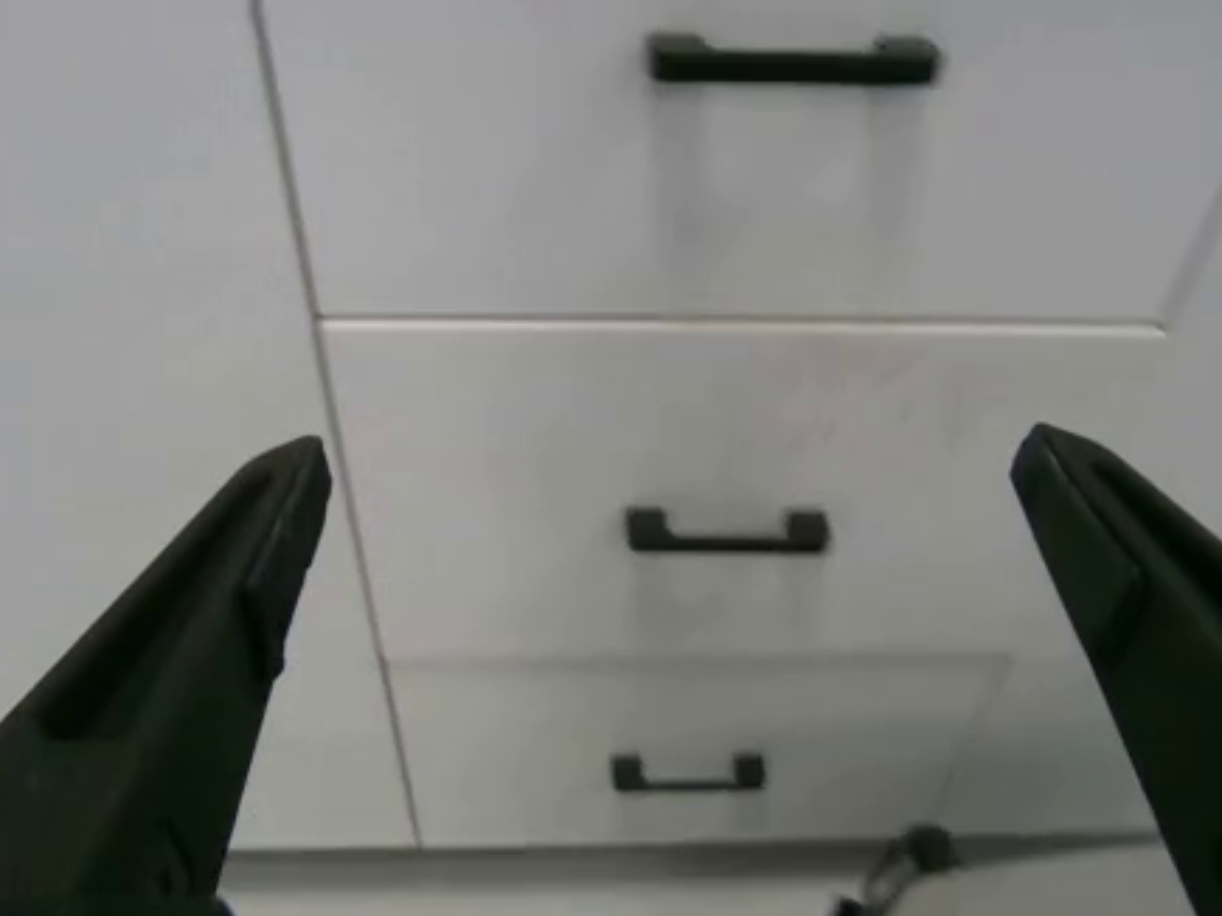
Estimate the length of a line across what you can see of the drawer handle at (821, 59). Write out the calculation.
Real size ≈ 10.2 cm
Opposite edges: (650, 57), (939, 61)
Apparent size = √((939 - 650)² + (61 - 57)²) = 289 px
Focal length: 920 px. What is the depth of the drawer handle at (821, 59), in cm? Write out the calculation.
Distance from the camera = focal length · real size / apparent size = 920 · 10.2 / 289 = 32.5 cm
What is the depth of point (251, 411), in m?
0.41
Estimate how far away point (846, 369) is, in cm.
41.5
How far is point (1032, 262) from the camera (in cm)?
38.7
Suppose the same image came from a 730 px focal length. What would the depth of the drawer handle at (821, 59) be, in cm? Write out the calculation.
Distance from the camera = focal length · real size / apparent size = 730 · 10.2 / 289 = 25.8 cm
